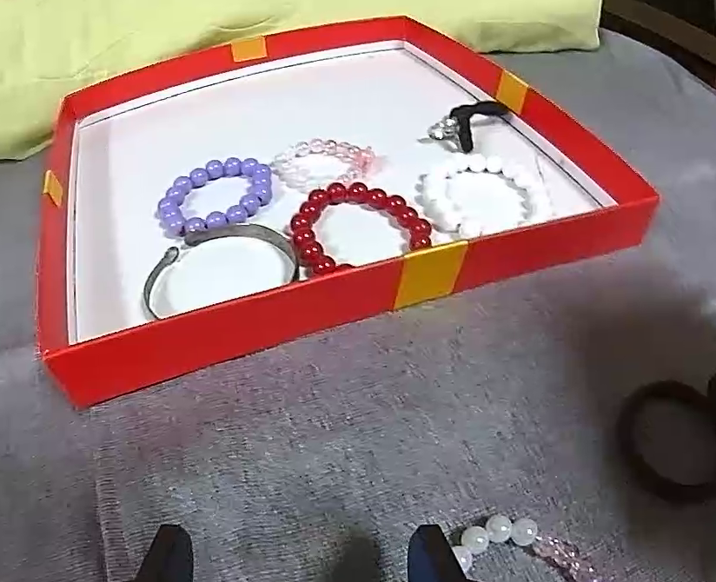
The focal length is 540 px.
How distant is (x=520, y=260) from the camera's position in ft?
0.693

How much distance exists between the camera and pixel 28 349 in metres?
0.195

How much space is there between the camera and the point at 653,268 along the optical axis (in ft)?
0.752

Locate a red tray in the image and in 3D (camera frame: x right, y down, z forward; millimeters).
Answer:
(436, 280), at (29, -5, 198)

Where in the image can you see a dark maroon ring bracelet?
(677, 442)

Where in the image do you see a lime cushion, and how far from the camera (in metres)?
[123,58], 0.341 metres

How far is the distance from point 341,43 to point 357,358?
298mm

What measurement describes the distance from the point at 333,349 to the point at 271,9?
1.049 ft

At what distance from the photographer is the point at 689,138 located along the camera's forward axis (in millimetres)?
364

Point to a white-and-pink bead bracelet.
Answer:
(566, 571)

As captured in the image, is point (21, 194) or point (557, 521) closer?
point (557, 521)

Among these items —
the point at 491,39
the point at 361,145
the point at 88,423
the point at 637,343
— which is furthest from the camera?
the point at 491,39

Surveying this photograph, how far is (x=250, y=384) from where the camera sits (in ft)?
0.584

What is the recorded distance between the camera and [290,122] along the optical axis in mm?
311

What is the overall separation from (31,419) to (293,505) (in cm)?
10.7

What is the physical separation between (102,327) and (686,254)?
278 millimetres

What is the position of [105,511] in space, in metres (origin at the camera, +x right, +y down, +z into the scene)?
(-0.079, 0.067, 0.142)

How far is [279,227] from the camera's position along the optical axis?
0.234m

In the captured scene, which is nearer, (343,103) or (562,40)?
(343,103)

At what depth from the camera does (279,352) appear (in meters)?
0.189

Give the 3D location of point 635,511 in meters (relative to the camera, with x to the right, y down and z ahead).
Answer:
(0.091, 0.064, 0.143)
